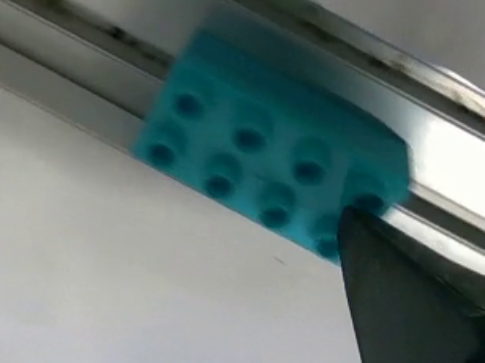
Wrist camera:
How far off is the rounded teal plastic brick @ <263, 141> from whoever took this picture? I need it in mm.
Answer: 145 mm.
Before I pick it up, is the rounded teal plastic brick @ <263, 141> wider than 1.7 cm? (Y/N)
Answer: Y.
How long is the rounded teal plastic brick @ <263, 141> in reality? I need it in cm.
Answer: 6.0 cm.
